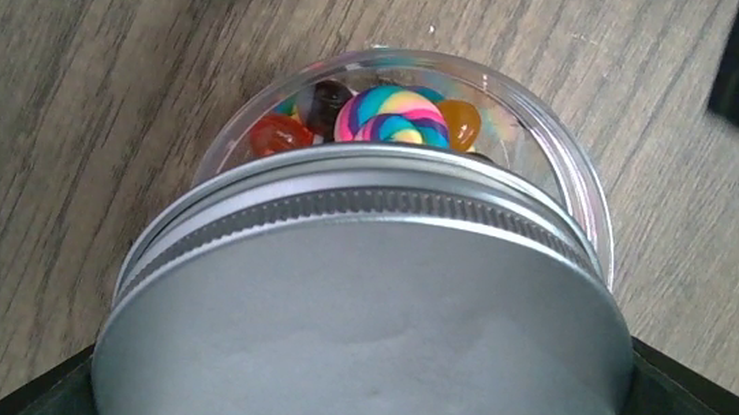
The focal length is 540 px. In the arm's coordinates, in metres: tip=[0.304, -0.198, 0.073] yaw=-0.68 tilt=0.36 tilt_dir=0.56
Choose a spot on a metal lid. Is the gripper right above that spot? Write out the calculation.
Metal lid: at (354, 320)
Going straight down, the gripper lands at: (365, 370)
Offset right in the image ≈ -0.004 m
Offset up in the image ≈ 0.020 m
Image right, in the arm's axes = (cos(yaw), sin(yaw)) = (cos(-0.68), sin(-0.68)) = (0.778, -0.629)
Image up, in the arm's axes = (-sin(yaw), cos(yaw)) = (0.629, 0.778)
Move = offset right × image right + offset up × image up = -0.004 × (0.778, -0.629) + 0.020 × (0.629, 0.778) = (0.009, 0.018) m
New position = tip + move = (0.304, -0.198) + (0.009, 0.018) = (0.313, -0.180) m
Length of the move = √(0.009² + 0.018²) = 0.02012 m
Lined up (within 0.02 m)? 0.02012 ≥ 0.02, so no
